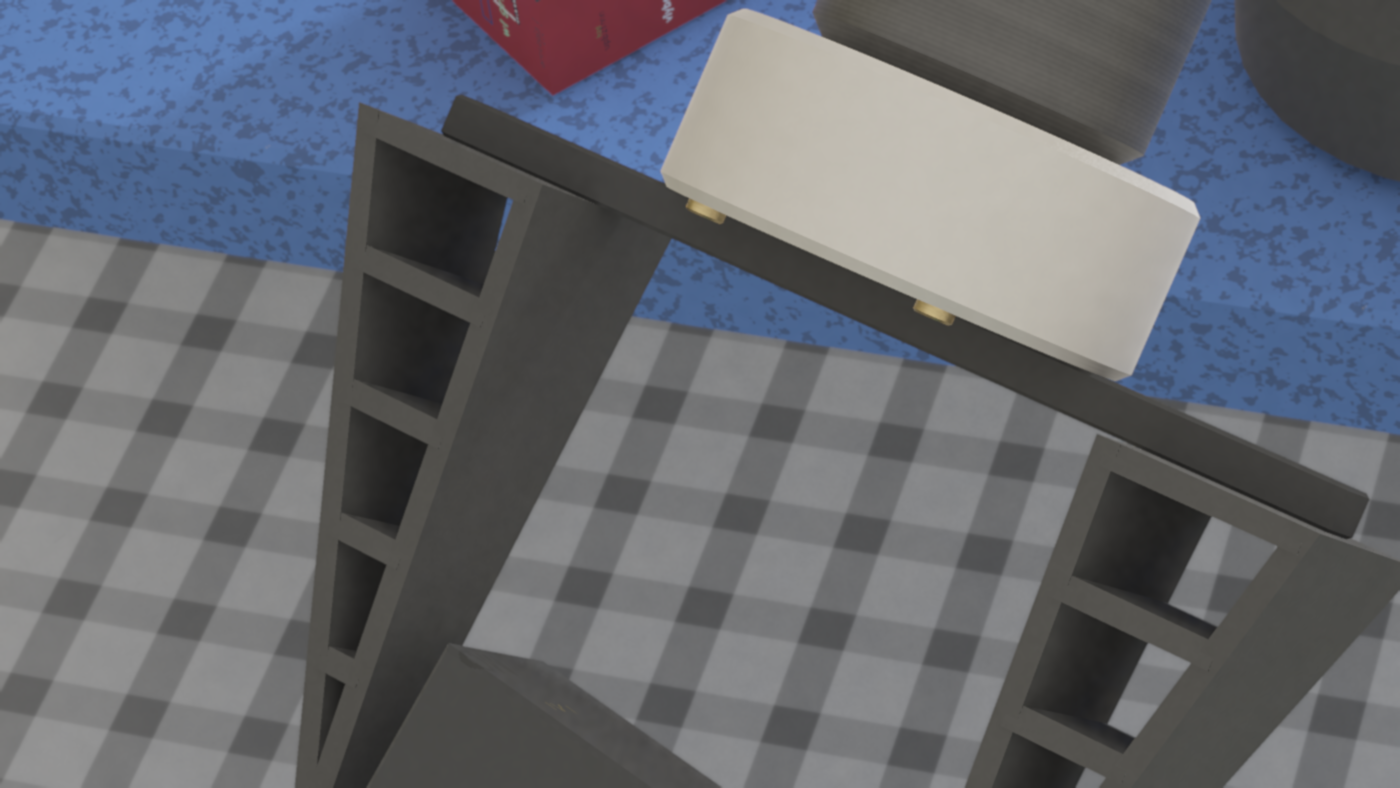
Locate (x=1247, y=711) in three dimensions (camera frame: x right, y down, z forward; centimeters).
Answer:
(6.5, 3.8, 53.1)

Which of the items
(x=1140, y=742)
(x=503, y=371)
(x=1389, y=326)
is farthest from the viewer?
(x=1389, y=326)

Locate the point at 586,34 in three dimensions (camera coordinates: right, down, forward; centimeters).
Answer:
(-2.0, -6.4, 80.3)

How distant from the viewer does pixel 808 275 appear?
0.559 m

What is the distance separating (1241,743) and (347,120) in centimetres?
31.5

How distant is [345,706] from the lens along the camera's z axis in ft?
1.890

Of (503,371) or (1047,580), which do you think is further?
(503,371)

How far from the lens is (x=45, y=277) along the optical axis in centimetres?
196.1

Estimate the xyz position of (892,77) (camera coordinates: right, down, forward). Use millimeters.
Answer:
(23, -37, 527)

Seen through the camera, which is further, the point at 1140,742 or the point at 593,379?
the point at 593,379

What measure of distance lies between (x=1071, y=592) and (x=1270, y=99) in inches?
10.72

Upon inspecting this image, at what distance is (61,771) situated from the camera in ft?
5.804

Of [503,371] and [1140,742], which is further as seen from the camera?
[503,371]

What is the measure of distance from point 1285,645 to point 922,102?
77mm

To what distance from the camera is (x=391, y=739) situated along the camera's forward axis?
584 millimetres

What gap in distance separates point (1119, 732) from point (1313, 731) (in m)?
1.191

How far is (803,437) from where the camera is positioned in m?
1.851

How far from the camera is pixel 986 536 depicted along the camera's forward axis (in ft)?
5.918

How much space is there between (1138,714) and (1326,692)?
0.240 ft

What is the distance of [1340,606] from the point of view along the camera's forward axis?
530 millimetres

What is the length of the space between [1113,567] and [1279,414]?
0.247m

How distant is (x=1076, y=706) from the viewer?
1.775 feet

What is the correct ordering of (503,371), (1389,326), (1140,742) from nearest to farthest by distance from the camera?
(1140,742), (503,371), (1389,326)
